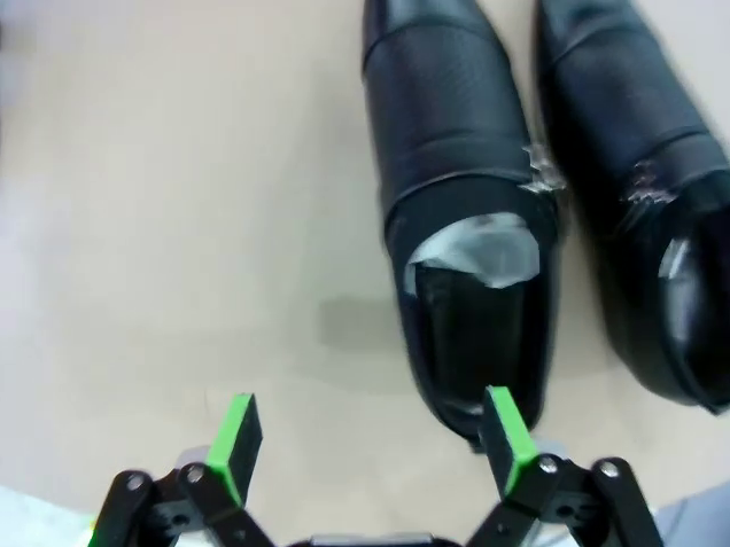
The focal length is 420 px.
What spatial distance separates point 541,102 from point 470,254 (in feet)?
0.368

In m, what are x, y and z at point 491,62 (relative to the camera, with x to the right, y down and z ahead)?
(0.061, -0.103, 0.179)

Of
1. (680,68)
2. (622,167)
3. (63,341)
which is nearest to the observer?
(622,167)

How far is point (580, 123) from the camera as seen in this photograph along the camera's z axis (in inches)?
7.50

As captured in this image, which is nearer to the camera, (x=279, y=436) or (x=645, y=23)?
(x=645, y=23)

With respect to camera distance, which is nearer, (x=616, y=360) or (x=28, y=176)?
(x=616, y=360)

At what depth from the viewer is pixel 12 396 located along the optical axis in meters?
0.320

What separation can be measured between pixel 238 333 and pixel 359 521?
177mm

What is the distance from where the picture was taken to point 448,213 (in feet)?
0.489

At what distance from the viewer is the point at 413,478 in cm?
27.8

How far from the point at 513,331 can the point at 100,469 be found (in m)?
0.389

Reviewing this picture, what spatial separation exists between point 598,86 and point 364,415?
24.7 centimetres

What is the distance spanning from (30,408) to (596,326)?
20.37 inches

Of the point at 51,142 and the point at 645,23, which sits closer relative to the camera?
the point at 645,23

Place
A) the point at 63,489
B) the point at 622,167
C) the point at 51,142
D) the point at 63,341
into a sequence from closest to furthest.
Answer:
the point at 622,167
the point at 51,142
the point at 63,341
the point at 63,489

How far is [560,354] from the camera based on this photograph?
9.84 inches

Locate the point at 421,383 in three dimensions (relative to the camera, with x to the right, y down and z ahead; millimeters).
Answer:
(25, 49, 181)

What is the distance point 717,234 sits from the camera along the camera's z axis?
16.9 cm

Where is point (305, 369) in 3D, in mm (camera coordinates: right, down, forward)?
(-39, 64, 270)

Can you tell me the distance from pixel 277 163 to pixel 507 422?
201mm

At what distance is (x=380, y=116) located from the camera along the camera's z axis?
7.51 inches

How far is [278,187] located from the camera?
25.1cm

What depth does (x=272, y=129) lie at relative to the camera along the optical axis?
0.802 ft
